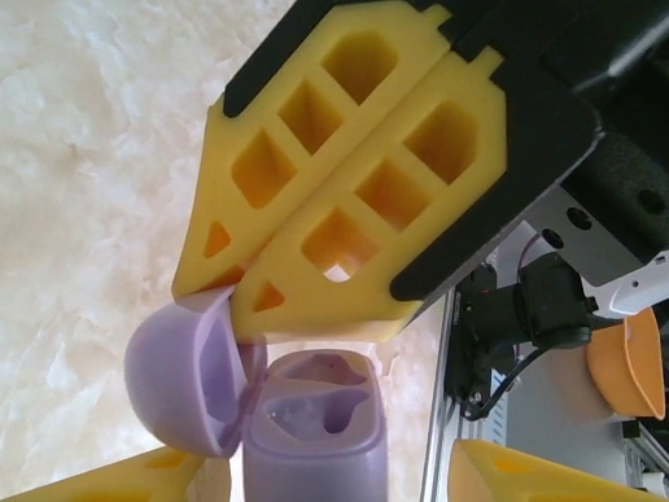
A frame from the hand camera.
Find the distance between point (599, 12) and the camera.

Approximately 0.076 meters.

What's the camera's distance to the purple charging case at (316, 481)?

The depth is 0.063 meters.

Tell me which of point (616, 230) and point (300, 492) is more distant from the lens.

Point (616, 230) is the farther one.

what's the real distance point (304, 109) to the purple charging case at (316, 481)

0.061 meters

